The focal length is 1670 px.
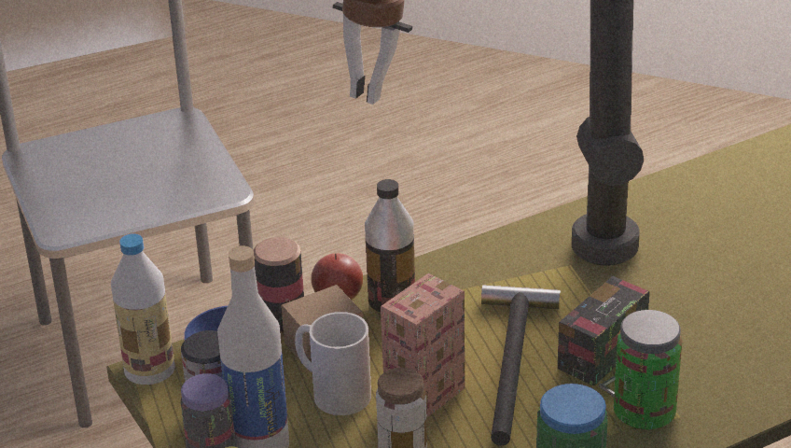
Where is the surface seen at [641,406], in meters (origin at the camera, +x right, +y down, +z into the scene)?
(0.313, 0.232, 2.128)

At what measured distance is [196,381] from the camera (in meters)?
2.060

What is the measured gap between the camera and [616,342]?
2235 millimetres

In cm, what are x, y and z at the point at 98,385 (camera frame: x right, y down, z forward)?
(-63.7, 34.7, 358.8)

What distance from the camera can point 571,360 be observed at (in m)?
2.234

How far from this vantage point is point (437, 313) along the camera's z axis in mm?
2112

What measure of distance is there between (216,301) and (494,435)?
177.8cm

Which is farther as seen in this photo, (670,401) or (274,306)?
(274,306)

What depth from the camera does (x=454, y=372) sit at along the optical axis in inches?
86.52

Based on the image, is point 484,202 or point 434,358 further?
point 484,202

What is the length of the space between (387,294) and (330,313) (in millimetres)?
155

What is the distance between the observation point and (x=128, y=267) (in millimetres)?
2170

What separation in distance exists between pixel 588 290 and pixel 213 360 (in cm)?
59.1

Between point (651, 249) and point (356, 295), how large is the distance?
45.0 centimetres

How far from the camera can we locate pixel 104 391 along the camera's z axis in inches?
140.64

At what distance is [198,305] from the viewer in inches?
150.11

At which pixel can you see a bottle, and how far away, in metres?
(388, 247), 2.283 metres

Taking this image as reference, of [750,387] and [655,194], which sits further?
[655,194]
